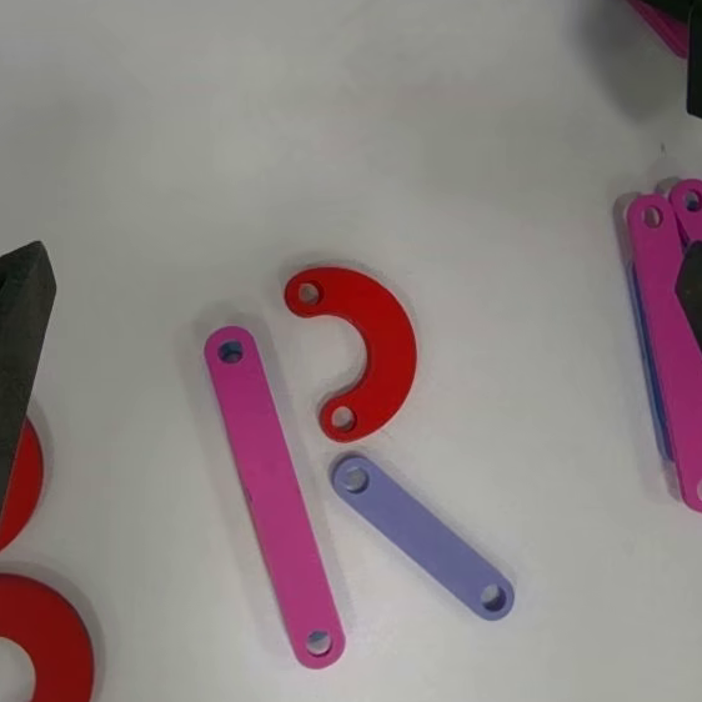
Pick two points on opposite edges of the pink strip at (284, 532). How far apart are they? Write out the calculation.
Physical size ≈ 13.2 cm
Edge pixels: (222, 329), (325, 666)
Apparent size = √((325 - 222)² + (666 - 329)²) = 352 px
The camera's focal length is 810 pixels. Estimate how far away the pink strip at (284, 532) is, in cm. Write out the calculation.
Distance = focal length · physical size / apparent size = 810 · 13.2 / 352 = 30.4 cm
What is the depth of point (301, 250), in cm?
32.2
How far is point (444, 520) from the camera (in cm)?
31.8
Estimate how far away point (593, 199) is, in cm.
33.9
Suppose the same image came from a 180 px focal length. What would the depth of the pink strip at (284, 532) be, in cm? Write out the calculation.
Distance = focal length · physical size / apparent size = 180 · 13.2 / 352 = 6.8 cm
